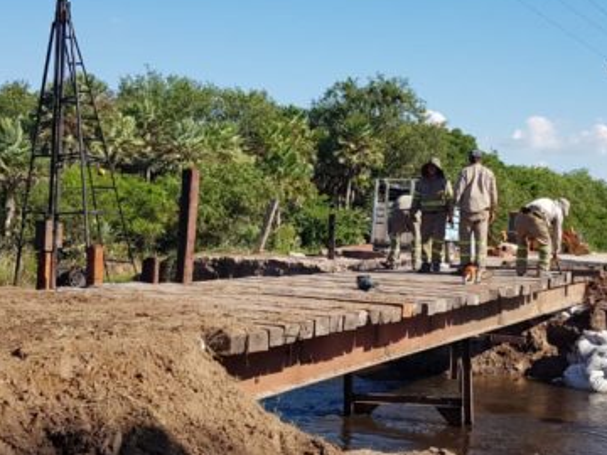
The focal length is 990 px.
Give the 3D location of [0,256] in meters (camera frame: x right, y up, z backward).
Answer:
(-6.61, -0.66, -22.17)

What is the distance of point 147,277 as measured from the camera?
11.3m

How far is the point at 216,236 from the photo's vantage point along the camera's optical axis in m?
30.6

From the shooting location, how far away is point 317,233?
1361 inches

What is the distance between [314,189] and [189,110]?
12142 mm

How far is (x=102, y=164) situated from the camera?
2919 cm

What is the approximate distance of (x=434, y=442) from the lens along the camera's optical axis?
39.8 feet

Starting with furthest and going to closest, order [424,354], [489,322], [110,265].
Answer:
[110,265]
[424,354]
[489,322]

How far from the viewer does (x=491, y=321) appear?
1270 cm

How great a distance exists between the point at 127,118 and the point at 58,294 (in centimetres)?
2431

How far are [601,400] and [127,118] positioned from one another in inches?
838

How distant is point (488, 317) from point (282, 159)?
878 inches

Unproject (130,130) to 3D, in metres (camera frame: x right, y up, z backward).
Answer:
(-5.53, 3.11, -32.36)

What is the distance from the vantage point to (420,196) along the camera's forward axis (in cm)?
1393

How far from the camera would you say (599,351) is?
16.7 metres

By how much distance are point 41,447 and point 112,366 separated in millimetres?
882

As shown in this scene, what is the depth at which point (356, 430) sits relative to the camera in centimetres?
1281

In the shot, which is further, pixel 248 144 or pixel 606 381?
pixel 248 144

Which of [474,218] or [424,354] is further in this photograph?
[424,354]

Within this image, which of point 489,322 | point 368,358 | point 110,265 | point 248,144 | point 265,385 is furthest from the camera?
point 248,144

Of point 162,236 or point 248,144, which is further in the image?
point 248,144

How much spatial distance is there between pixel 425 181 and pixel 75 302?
260 inches

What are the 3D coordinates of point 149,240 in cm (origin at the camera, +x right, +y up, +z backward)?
(-408, -34, -2661)
